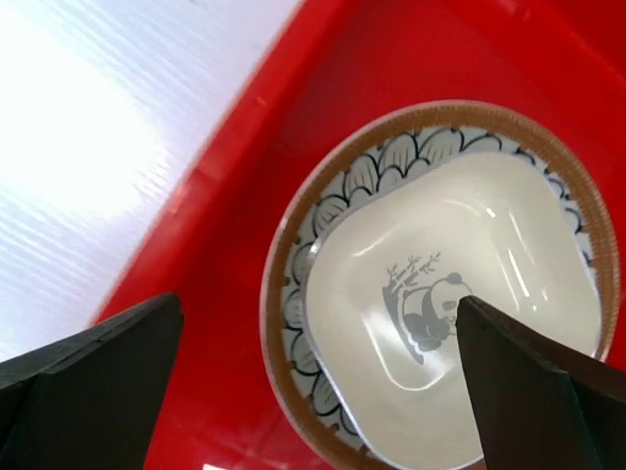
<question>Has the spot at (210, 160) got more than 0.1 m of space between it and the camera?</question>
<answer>yep</answer>
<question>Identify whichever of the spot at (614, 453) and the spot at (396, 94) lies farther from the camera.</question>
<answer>the spot at (396, 94)</answer>
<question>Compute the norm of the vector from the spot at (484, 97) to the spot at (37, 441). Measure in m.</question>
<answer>0.272 m</answer>
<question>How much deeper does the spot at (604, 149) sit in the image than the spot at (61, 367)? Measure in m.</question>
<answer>0.211 m</answer>
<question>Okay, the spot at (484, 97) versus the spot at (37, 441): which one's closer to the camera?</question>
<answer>the spot at (37, 441)</answer>
